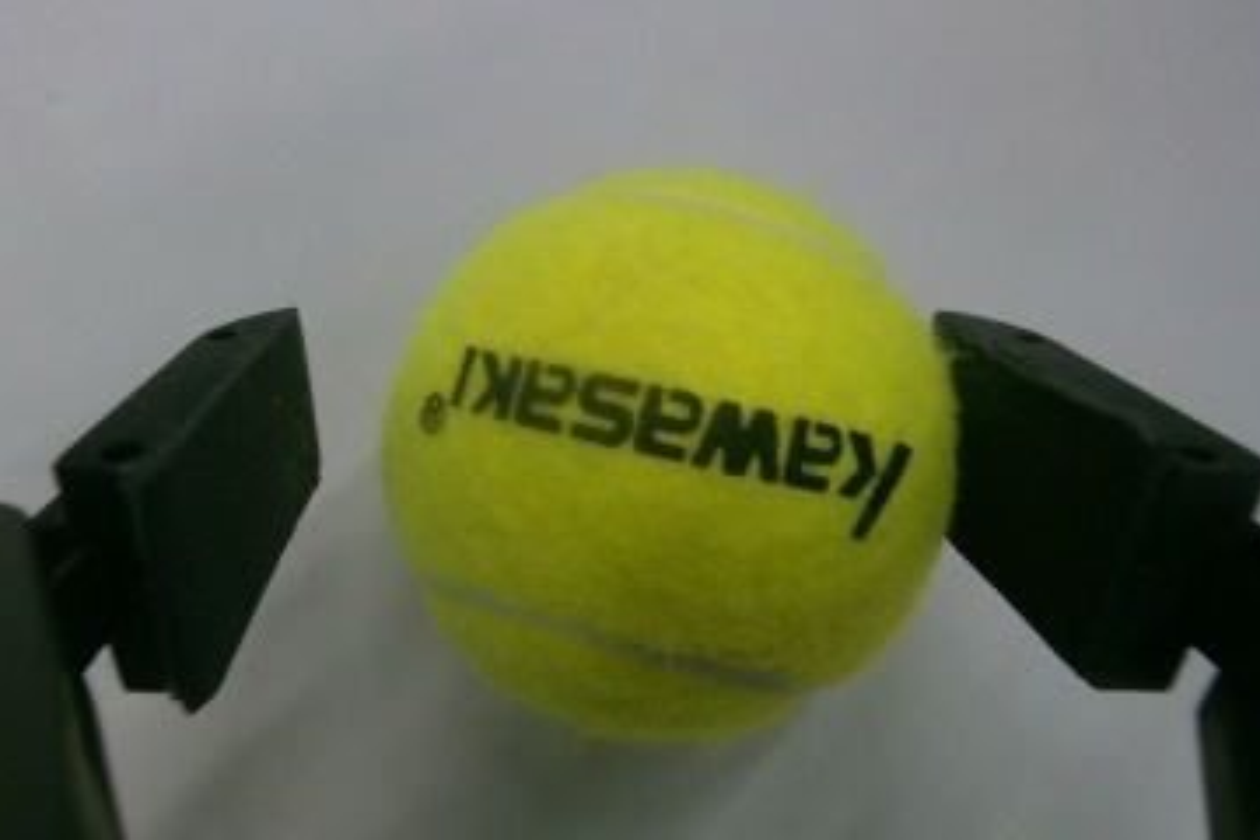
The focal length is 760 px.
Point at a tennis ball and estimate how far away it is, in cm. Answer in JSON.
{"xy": [670, 421], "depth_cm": 6.3}
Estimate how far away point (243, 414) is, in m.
0.08
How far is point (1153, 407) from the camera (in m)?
0.07
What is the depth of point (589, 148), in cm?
15.0
